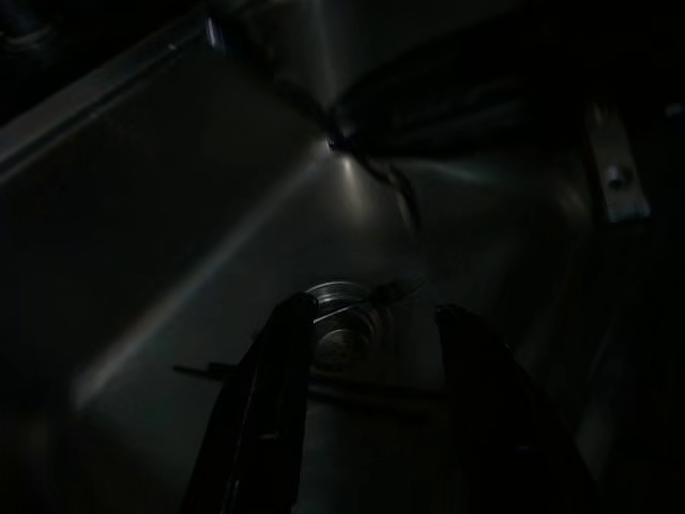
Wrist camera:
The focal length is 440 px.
1. How far into the scene is the surface at (486, 172), counting from the camera? Give it in mm. No need to be exact.
466
2. Which is more close to camera, the surface at (337, 134) or the surface at (150, 313)?
surface at (150, 313)
3. How much farther from the camera is the surface at (536, 191) than the surface at (569, 286)? Give it in mm. No need to be exact.
72
4. If I'm looking through this camera, how far away is the surface at (371, 341)? Give it in mm. No need to be exact.
405
5. What distance separates the surface at (162, 431) from the camera? Give it in mm. No need to be exact.
361
